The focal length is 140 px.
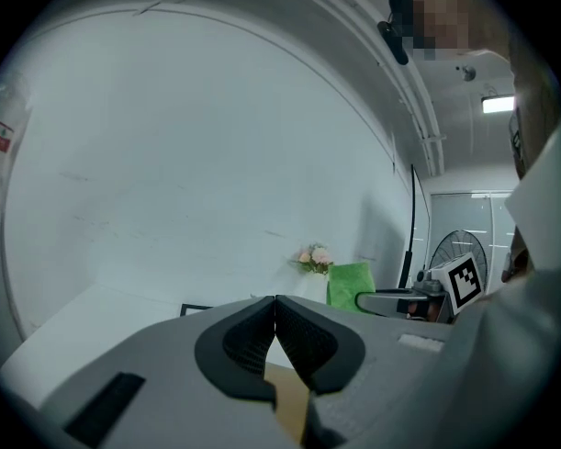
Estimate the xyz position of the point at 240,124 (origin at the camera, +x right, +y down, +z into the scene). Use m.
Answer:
(-0.147, -0.371, 0.435)

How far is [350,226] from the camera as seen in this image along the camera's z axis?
771 millimetres

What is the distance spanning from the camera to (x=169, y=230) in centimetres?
34.3

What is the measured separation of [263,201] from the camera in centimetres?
49.4

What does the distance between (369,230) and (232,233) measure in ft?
3.036

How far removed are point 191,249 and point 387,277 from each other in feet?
5.593

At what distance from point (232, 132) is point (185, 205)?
29.9cm

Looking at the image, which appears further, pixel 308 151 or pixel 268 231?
pixel 308 151

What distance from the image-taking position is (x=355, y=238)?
809 mm

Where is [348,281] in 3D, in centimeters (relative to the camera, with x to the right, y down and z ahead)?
(10.8, 9.1, 20.0)

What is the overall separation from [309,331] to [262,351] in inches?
1.76

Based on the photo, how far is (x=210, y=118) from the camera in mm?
382

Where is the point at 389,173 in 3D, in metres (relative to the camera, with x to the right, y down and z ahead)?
(1.121, -0.516, 1.169)

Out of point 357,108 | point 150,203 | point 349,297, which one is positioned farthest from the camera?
point 357,108

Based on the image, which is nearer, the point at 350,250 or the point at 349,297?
the point at 349,297

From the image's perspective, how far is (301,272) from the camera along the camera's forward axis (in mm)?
590

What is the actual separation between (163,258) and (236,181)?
0.336 metres

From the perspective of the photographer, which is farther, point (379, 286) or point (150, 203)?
point (379, 286)

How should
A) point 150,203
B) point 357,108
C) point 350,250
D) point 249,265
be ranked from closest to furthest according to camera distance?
point 150,203 → point 249,265 → point 350,250 → point 357,108

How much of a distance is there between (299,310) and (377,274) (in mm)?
1328

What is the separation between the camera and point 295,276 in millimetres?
574

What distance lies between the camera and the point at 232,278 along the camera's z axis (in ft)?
1.450

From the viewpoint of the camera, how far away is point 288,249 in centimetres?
55.4
